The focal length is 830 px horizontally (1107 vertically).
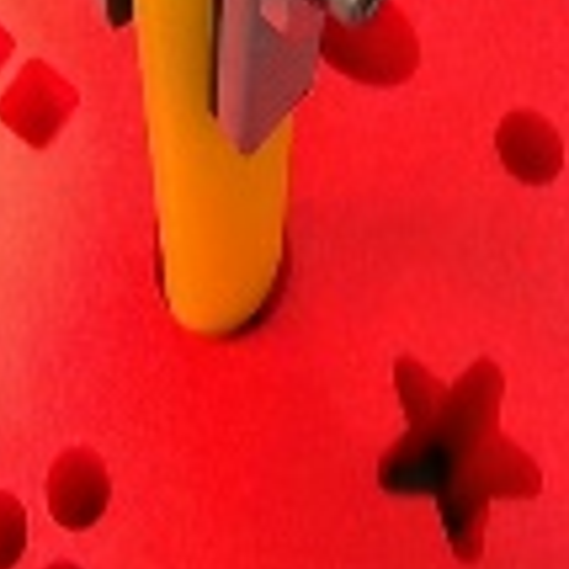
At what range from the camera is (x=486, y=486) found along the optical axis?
22.3 centimetres

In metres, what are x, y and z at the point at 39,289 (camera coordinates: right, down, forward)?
(-0.062, 0.001, 0.206)

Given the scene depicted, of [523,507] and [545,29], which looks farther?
[545,29]

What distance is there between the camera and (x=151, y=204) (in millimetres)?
217

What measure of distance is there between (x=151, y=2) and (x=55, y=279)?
0.088 m

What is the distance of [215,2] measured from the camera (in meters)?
0.128

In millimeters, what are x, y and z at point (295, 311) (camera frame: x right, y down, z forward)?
(2, 5, 212)

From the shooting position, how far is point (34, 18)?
23.4 cm

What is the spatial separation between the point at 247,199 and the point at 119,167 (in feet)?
0.189

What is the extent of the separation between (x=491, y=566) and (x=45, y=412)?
105 millimetres

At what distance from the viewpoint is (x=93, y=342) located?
203 millimetres

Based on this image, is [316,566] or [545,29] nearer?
[316,566]

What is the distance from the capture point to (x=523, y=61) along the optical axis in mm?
245

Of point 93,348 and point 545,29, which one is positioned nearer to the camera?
point 93,348

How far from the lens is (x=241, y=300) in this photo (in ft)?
0.655

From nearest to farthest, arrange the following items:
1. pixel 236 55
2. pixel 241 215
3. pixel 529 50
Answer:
pixel 236 55 → pixel 241 215 → pixel 529 50

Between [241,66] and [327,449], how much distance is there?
92 millimetres

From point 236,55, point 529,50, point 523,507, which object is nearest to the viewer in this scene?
point 236,55

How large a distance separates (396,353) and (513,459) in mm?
33

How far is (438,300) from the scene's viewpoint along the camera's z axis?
0.711 feet

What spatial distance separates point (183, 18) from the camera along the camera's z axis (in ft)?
0.443

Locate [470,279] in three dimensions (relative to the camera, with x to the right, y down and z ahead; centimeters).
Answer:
(4.6, -0.1, 22.0)

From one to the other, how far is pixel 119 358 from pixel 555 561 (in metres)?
0.105
